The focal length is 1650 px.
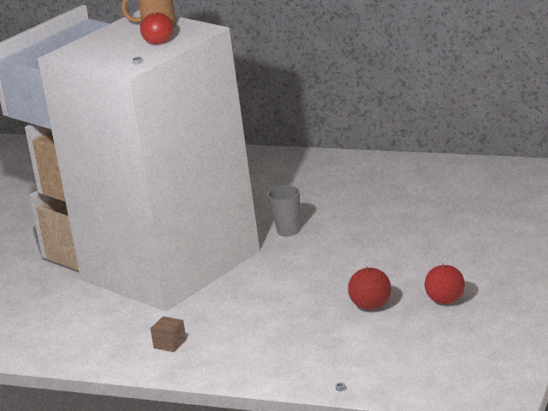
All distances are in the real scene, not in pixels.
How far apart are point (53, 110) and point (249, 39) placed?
0.700 m

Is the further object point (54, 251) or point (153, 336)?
point (54, 251)

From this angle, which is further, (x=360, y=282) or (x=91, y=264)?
(x=91, y=264)

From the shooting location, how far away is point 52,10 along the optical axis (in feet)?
12.988

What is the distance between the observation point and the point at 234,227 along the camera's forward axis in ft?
11.117

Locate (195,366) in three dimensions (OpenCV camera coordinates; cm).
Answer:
(-14.7, 30.1, 309.7)

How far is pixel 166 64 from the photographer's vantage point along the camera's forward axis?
3.133 m

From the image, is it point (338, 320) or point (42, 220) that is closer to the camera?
point (338, 320)

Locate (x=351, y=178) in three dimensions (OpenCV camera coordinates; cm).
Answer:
(17.4, -6.1, 372.3)

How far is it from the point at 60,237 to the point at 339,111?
755 millimetres

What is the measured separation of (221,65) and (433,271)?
0.579 m

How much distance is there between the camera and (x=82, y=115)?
3.202 meters

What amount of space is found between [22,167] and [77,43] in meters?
0.781

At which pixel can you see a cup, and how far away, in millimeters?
(285,209), 3474 millimeters

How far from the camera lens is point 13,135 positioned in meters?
4.162

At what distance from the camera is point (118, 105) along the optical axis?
311.4 centimetres

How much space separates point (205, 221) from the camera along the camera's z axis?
3.316m

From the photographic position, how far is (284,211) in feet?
11.410
